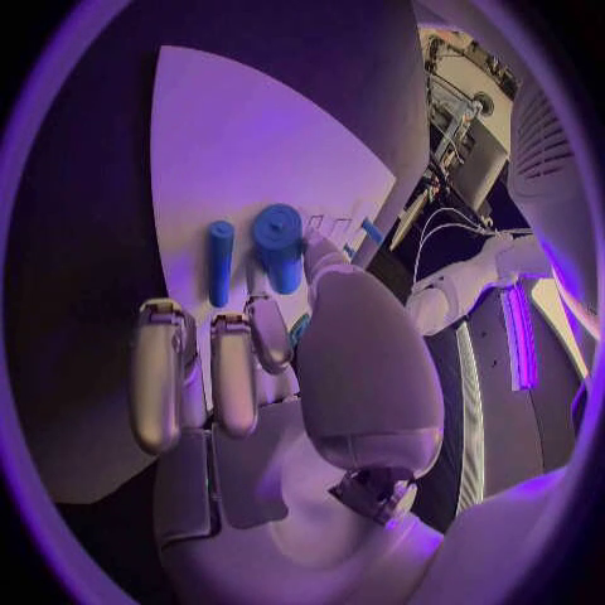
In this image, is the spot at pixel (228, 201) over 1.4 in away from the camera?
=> Yes.
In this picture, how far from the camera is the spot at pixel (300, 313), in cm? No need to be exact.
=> 34 cm.
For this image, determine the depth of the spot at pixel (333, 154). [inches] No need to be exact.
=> 5 in.
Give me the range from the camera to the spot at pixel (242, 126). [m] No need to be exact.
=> 0.07 m.
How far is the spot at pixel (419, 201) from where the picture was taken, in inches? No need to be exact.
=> 57 in.
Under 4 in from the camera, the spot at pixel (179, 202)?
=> Yes.
